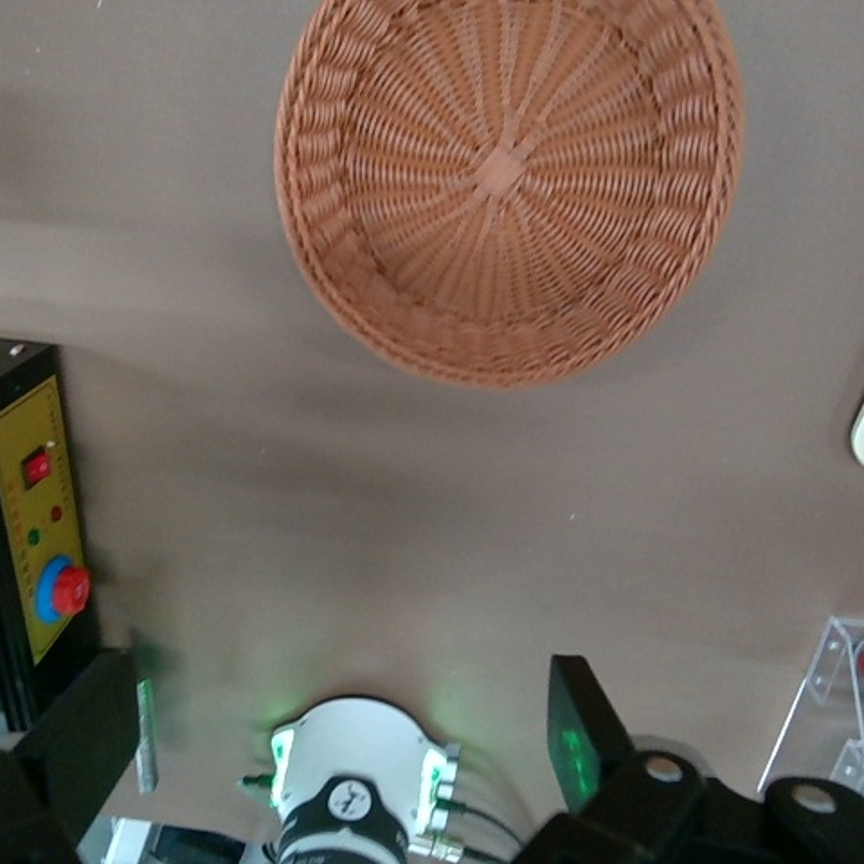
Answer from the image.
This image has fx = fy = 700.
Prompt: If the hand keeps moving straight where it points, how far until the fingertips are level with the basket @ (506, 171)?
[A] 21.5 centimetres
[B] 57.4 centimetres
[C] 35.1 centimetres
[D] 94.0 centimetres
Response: C

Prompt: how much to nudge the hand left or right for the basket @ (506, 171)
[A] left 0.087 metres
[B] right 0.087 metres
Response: B

